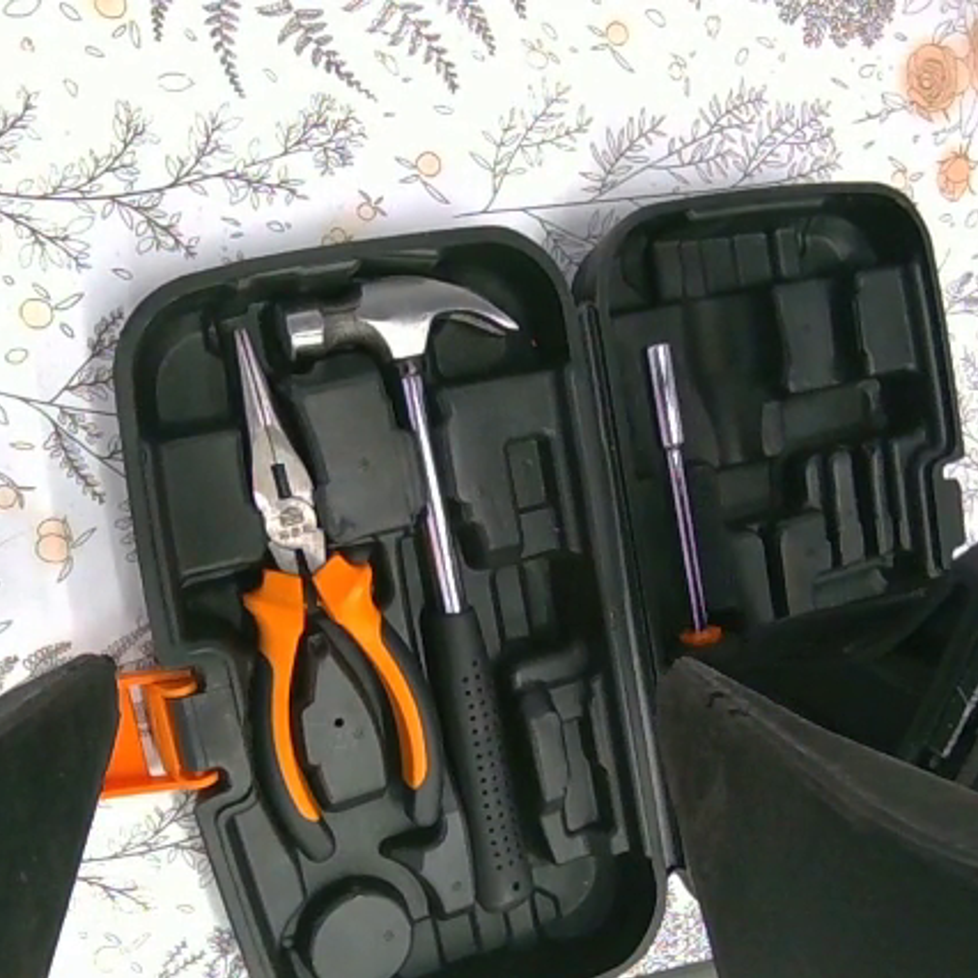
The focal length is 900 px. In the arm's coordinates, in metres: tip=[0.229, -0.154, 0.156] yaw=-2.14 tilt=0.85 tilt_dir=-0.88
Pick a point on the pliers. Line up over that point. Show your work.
Pliers: pixel (304, 572)
Going straight down, the gripper lands at: (255, 595)
Error right in the picture: about 0.015 m
Error up in the picture: about 0.006 m
Picture right, in the arm's axes = (cos(yaw), sin(yaw)) = (cos(-2.14), sin(-2.14)) = (-0.539, -0.842)
Picture up, in the arm's axes = (-sin(yaw), cos(yaw)) = (0.842, -0.539)
Move = error right * picture right + error up * picture up = 0.015 * (-0.539, -0.842) + 0.006 * (0.842, -0.539) = (-0.003, -0.016) m
New position = tip + move = (0.229, -0.154) + (-0.003, -0.016) = (0.226, -0.170) m
Length of the move = sqrt((-0.003)^2 + (-0.016)^2) = 0.016 m
Lined up to begin with (within 0.02 m)? 0.016 < 0.02, so yes
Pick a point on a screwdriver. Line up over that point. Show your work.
Screwdriver: pixel (703, 632)
Going straight down, the gripper lands at: (255, 595)
Error right in the picture: about 0.157 m
Error up in the picture: about -0.018 m
Picture right, in the arm's axes = (cos(yaw), sin(yaw)) = (cos(-2.14), sin(-2.14)) = (-0.539, -0.842)
Picture up, in the arm's axes = (-sin(yaw), cos(yaw)) = (0.842, -0.539)
Move = error right * picture right + error up * picture up = 0.157 * (-0.539, -0.842) + (-0.018) * (0.842, -0.539) = (-0.100, -0.122) m
New position = tip + move = (0.229, -0.154) + (-0.100, -0.122) = (0.129, -0.276) m
Length of the move = sqrt((-0.100)^2 + (-0.122)^2) = 0.158 m
Lined up to begin with (within 0.02 m)? 0.158 >= 0.02, so no
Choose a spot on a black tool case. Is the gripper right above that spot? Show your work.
Black tool case: pixel (790, 297)
Going straight down, the gripper lands at: (255, 595)
Error right in the picture: about 0.190 m
Error up in the picture: about 0.099 m
Picture right, in the arm's axes = (cos(yaw), sin(yaw)) = (cos(-2.14), sin(-2.14)) = (-0.539, -0.842)
Picture up, in the arm's axes = (-sin(yaw), cos(yaw)) = (0.842, -0.539)
Move = error right * picture right + error up * picture up = 0.190 * (-0.539, -0.842) + 0.099 * (0.842, -0.539) = (-0.019, -0.213) m
New position = tip + move = (0.229, -0.154) + (-0.019, -0.213) = (0.210, -0.367) m
Length of the move = sqrt((-0.019)^2 + (-0.213)^2) = 0.214 m
Lined up (within 0.02 m)? 0.214 >= 0.02, so no
